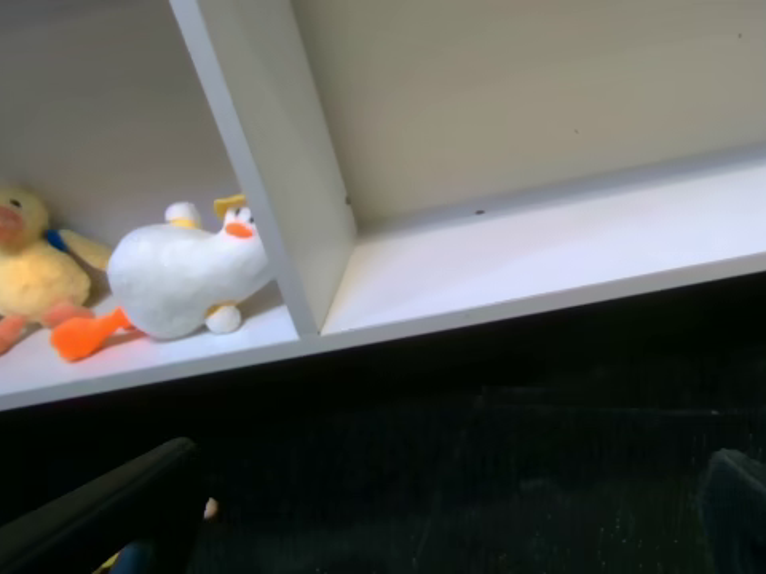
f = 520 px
Is the yellow plush duck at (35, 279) closer to the left or right edge of the photo? Answer: Left.
Relative to the gripper in the camera image, which side does the white duck plush leave unoccupied, left or right? Answer: Right.
If a push sent the yellow plush duck sliding toward the white duck plush, which direction would it head from the camera's viewpoint, left or right? Answer: Right.
